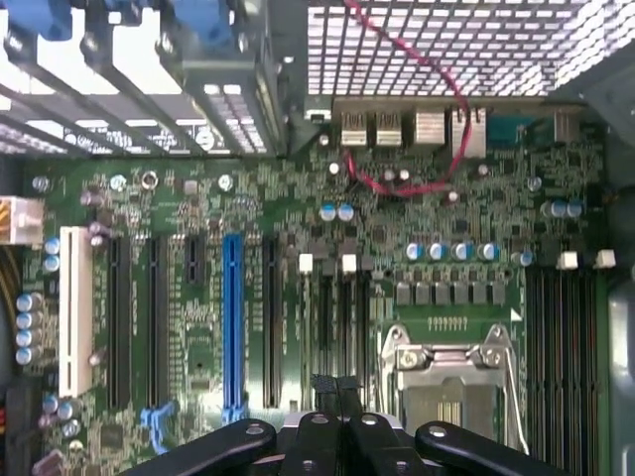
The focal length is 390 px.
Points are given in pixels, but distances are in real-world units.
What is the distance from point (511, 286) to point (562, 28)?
0.14 m

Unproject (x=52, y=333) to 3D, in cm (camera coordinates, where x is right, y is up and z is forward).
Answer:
(-14.5, -5.0, 21.2)

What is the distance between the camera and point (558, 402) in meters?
0.22

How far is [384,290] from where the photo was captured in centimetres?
21.7

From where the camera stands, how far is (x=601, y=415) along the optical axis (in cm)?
21.6

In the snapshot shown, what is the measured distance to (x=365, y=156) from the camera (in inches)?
8.56

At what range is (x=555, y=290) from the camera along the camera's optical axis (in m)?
0.22

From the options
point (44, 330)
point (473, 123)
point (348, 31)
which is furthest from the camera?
point (44, 330)

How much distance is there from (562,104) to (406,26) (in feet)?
0.37

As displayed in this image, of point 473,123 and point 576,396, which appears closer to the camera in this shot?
point 473,123

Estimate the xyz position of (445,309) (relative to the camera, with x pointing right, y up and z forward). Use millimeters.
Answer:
(72, -38, 218)

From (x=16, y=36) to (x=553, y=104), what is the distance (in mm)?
215

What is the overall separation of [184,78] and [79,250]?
13.2cm

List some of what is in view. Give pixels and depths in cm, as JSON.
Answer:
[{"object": "CPU socket", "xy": [450, 387], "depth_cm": 21.3}]

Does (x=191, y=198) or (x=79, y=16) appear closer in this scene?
(x=79, y=16)

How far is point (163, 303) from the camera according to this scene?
21.3 cm

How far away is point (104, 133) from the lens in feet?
0.57

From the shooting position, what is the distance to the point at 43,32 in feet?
0.33
